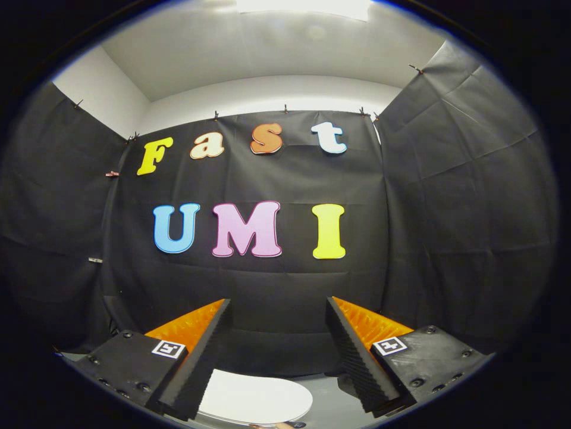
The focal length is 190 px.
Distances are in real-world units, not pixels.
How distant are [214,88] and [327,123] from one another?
71.34 inches

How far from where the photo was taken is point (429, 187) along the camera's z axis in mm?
664

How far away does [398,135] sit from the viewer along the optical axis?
880 mm

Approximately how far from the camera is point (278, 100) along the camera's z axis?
1.655 m

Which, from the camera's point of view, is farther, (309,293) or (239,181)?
(239,181)

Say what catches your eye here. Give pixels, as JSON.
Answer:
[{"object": "toilet lid", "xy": [254, 398]}, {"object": "white ceiling", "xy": [251, 53]}, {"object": "bright light panel", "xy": [304, 7]}]

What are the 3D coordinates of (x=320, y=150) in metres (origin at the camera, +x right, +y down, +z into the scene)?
(0.198, -0.411, 1.026)

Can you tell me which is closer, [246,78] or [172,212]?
[172,212]

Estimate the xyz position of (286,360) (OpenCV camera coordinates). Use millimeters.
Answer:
(14, 814, 697)

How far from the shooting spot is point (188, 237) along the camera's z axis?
887 mm

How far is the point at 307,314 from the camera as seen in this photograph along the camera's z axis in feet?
2.490

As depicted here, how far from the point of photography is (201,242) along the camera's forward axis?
87.5 centimetres

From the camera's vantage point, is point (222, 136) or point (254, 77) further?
point (254, 77)

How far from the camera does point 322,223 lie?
2.878ft

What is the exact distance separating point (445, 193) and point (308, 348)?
0.984 m

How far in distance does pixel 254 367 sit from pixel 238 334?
0.845 ft

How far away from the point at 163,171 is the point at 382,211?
1302 mm

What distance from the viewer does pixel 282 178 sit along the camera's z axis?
3.186 ft
